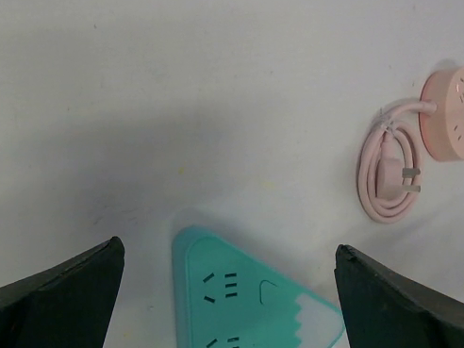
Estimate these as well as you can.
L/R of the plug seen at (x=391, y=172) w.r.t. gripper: Right.
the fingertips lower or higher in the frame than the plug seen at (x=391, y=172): Lower.
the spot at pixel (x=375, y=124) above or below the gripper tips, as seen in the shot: Above.
